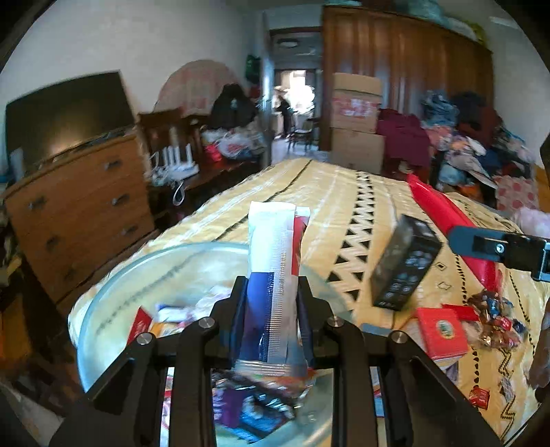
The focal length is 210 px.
farthest of the spot at pixel (220, 138) and the spot at pixel (231, 212): spot at pixel (220, 138)
farthest of the long red pack at pixel (447, 220) and the black box at pixel (406, 265): black box
farthest of the red box at pixel (442, 332) and the yellow patterned bedspread at pixel (344, 193): yellow patterned bedspread
farthest of the spot at pixel (184, 238) and the spot at pixel (316, 50): spot at pixel (316, 50)
